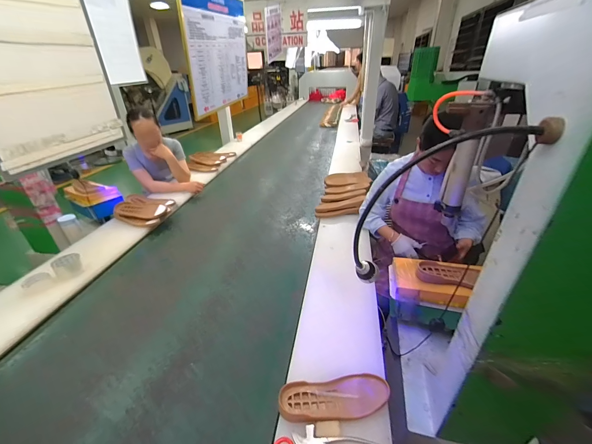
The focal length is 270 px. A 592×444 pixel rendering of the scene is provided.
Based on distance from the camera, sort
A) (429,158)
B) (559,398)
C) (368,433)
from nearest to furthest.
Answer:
1. (559,398)
2. (368,433)
3. (429,158)

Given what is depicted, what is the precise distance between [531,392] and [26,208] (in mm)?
1905

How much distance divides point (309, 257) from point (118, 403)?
785 millimetres

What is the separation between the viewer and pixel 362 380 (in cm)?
66.3

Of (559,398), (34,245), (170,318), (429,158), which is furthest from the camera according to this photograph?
(34,245)

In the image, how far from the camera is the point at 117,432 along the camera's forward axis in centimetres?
64.1

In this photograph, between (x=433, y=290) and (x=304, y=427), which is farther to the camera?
(x=433, y=290)

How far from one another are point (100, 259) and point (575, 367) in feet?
4.874

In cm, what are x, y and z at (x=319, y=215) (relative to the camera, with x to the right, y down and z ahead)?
(13.0, -3.3, 144.7)

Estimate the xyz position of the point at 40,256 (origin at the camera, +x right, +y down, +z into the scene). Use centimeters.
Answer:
(-130.8, 17.7, 136.8)

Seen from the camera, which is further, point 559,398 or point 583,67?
point 559,398

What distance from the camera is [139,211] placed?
4.892 feet

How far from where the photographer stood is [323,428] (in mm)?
586

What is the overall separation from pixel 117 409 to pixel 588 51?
43.06 inches

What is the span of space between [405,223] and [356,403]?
2.689ft

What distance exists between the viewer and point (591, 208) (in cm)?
29.0

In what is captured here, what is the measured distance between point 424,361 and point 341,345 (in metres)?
0.275

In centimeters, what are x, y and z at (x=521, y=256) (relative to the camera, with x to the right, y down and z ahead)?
(33.1, 5.0, 39.2)

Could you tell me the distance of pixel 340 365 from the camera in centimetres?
73.4

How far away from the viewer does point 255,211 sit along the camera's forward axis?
1.584 m

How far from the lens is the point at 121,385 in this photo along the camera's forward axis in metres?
0.737

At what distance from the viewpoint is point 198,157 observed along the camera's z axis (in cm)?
228.8

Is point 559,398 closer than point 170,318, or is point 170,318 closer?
point 559,398
